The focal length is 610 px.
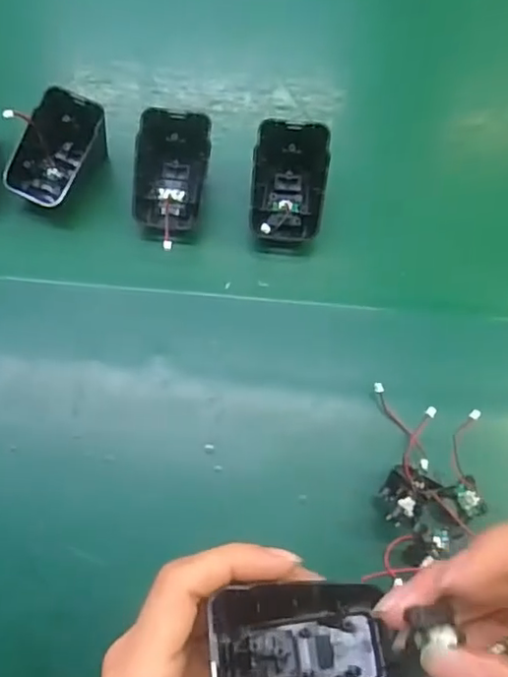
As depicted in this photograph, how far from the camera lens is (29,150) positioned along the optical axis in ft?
1.267

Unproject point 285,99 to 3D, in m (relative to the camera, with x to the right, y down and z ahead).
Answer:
(0.021, -0.162, 0.443)

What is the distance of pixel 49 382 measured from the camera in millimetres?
350

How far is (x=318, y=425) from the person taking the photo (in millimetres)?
341

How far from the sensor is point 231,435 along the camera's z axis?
33.9cm

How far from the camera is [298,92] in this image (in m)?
0.446

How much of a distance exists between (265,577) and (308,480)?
0.387ft

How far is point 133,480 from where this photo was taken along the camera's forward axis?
32.8cm

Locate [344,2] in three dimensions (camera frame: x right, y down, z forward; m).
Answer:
(0.064, -0.242, 0.478)

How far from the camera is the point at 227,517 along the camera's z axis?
0.326 m

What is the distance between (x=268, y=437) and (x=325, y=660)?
0.433 feet

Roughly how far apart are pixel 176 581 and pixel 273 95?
347 mm

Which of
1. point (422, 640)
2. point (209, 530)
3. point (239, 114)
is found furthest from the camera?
point (239, 114)

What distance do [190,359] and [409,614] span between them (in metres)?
0.197

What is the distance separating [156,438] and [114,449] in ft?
0.077

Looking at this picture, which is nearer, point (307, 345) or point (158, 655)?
point (158, 655)

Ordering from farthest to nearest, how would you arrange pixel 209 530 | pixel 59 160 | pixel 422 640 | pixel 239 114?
1. pixel 239 114
2. pixel 59 160
3. pixel 209 530
4. pixel 422 640

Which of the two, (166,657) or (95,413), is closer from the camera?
(166,657)

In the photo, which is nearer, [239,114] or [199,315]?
[199,315]

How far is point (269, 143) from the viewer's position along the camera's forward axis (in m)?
0.383

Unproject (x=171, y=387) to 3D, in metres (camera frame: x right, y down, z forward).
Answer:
(-0.047, 0.028, 0.348)

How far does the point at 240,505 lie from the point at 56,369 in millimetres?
132

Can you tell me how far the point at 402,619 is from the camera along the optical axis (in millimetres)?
194
